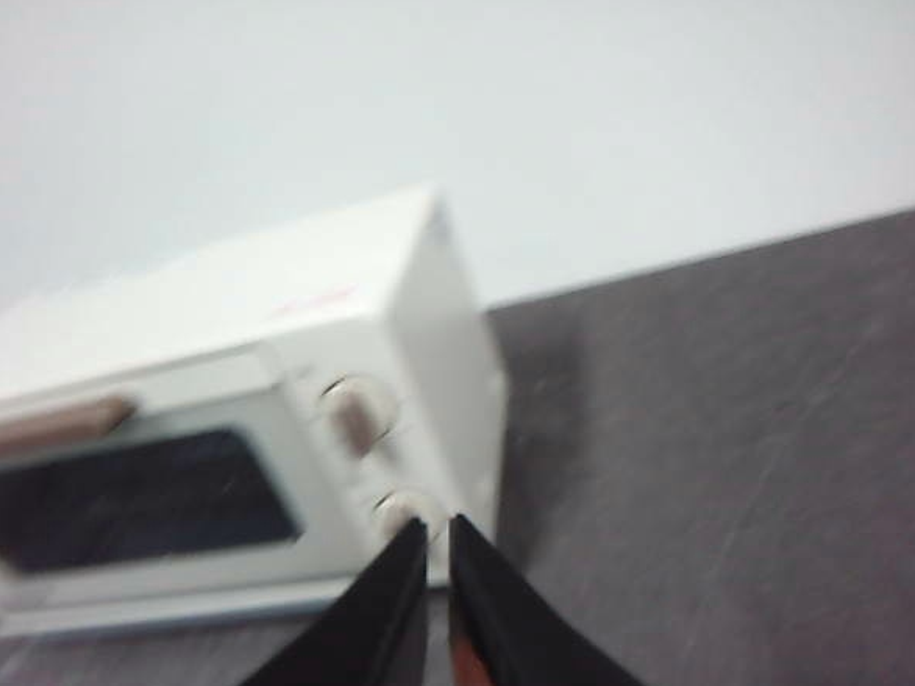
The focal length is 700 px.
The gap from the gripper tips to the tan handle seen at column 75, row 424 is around 28.3 centimetres.
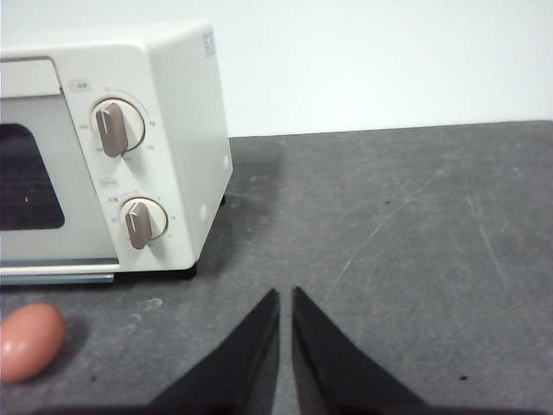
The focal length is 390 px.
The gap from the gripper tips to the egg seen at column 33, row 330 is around 23.4 centimetres.
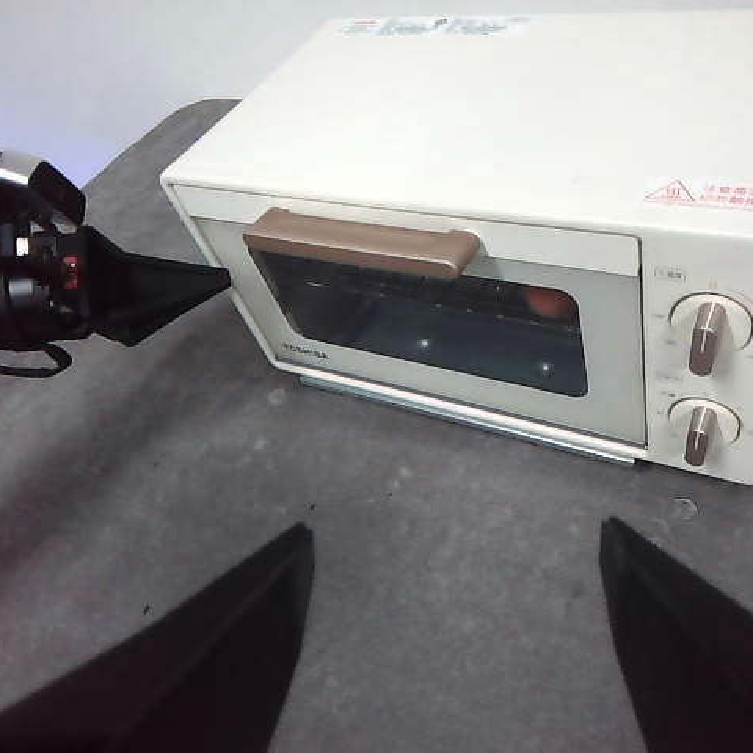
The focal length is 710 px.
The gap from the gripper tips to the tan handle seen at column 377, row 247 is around 25.5 centimetres.
